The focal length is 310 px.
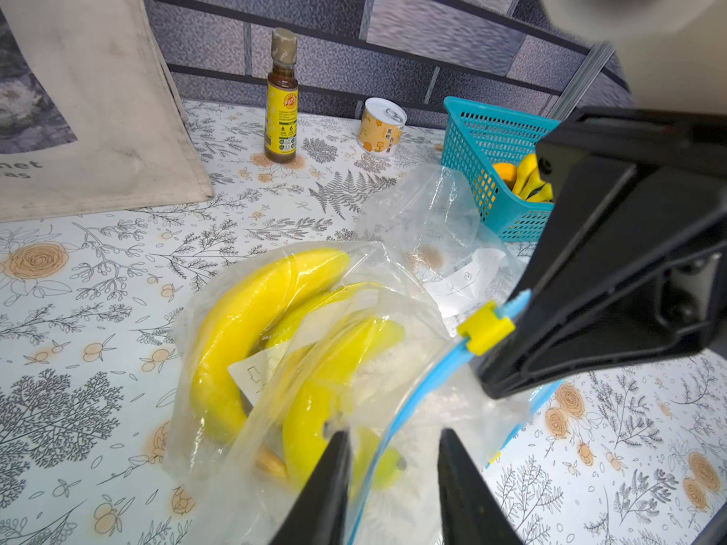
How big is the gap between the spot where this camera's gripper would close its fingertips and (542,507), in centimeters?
28.5

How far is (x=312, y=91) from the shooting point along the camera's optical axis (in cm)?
57.6

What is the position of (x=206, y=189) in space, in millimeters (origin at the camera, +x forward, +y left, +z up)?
(383, 185, 94)

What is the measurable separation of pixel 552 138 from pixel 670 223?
0.060 metres

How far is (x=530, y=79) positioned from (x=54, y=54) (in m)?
0.820

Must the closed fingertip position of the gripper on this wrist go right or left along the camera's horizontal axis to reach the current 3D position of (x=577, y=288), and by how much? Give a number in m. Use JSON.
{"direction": "right", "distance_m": 0.056}

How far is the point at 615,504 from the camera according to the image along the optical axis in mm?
289

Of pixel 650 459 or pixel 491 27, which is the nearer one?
pixel 650 459

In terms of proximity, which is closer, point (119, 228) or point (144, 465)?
point (144, 465)

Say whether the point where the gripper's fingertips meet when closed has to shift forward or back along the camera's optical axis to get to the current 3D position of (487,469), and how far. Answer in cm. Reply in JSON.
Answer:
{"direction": "forward", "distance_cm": 18.6}

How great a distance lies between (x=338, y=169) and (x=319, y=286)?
301mm

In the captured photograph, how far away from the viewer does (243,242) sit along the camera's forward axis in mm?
366

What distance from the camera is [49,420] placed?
0.237 metres

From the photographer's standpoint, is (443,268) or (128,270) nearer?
(128,270)

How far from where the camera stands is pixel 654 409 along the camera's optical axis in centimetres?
37.0

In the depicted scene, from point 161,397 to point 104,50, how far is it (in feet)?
0.877

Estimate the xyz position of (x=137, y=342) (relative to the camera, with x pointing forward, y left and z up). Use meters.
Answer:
(0.280, 0.191, -0.056)

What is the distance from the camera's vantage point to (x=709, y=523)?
29.9 centimetres

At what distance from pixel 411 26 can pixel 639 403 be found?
65.9 cm

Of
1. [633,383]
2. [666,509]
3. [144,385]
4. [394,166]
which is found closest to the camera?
[144,385]

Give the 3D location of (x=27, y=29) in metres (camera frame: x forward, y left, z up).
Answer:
(0.228, 0.226, 0.155)

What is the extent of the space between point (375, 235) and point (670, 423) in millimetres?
447

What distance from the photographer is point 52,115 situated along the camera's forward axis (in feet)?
0.854

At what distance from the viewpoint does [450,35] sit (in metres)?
0.572

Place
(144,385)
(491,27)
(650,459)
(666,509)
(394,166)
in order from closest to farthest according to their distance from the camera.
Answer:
(144,385) → (666,509) → (650,459) → (394,166) → (491,27)

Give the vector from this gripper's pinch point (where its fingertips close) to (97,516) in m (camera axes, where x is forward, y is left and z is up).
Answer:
(0.119, 0.179, -0.098)

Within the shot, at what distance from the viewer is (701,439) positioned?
35.8 centimetres
